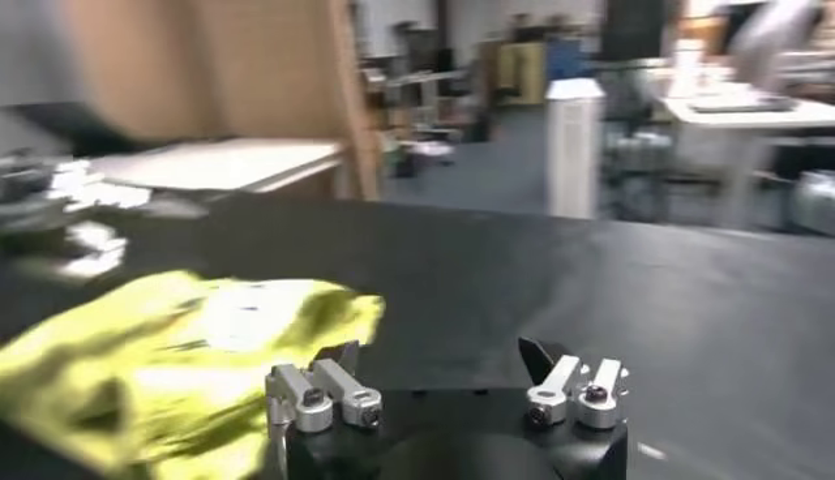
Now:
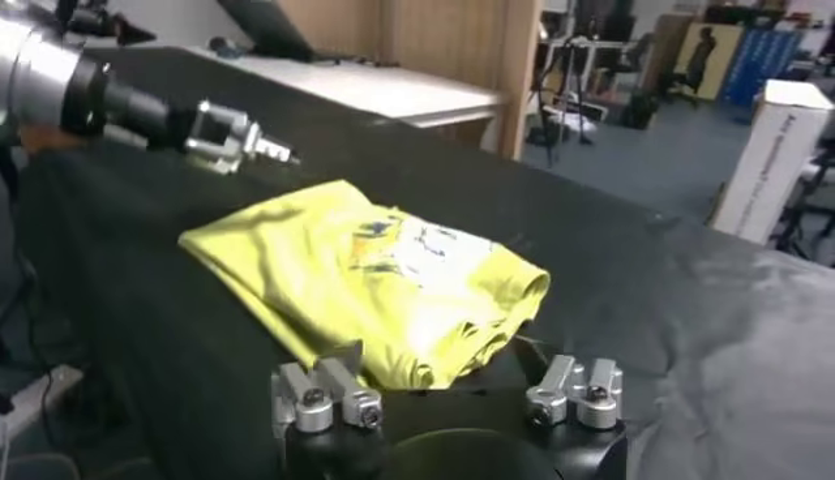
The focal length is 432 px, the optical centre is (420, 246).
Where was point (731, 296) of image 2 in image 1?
[547, 268]
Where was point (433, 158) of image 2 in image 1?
[277, 219]
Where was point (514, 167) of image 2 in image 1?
[359, 206]
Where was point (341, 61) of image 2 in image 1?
[171, 145]
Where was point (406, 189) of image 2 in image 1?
[249, 257]
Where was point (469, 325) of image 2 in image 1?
hidden
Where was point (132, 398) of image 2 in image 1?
out of view
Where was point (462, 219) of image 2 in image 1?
[307, 270]
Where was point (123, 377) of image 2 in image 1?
out of view
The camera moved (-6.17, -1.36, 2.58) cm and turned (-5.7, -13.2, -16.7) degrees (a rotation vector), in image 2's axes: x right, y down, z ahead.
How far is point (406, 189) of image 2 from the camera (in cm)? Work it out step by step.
Same point in image 1: (249, 257)
Lens distortion: small
Without the rotation = (249, 257) rotated by (5.7, 13.2, 16.7) degrees = (364, 182)
Shift in x = 364 - 406 = -42 px
Pixels from centre = 364 - 420 = -56 px
Depth = (focal length * move right - pixels from centre * move ahead) / shift = (432 * (-6.17) - (-56) * 2.58) / (-42) = (-2665.44 - (-144.48)) / (-42) = -2520.96 / (-42) = 60.0 cm
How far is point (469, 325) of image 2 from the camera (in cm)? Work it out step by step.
Same point in image 1: hidden, so can't triangulate
Depth by eye: about 31.6 cm
